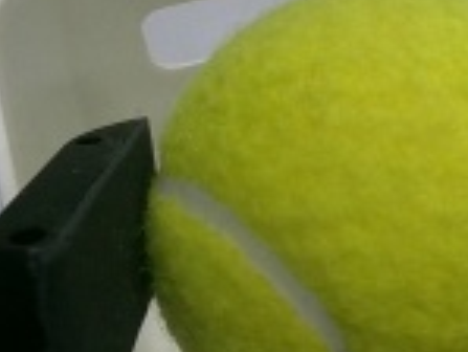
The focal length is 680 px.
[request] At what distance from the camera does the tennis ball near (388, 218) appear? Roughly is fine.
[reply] About 6 cm.
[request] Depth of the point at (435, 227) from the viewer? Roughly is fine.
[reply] I'd say 6 cm.
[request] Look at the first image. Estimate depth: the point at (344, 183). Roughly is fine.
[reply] Roughly 6 cm.
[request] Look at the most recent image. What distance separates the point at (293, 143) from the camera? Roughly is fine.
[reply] The point at (293, 143) sits about 6 cm away.
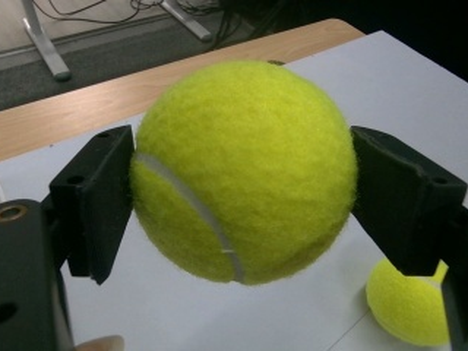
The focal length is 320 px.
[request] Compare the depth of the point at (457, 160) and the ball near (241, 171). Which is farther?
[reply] The point at (457, 160) is further.
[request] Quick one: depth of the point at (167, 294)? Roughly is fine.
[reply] 25 cm, roughly.
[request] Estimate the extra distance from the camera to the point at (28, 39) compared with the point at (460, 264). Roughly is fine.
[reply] Close to 146 cm.
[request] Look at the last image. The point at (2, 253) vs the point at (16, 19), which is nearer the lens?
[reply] Closer: the point at (2, 253)
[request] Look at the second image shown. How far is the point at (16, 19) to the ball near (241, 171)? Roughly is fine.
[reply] I'd say 209 cm.
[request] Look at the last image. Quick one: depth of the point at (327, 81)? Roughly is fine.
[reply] It's 47 cm away.
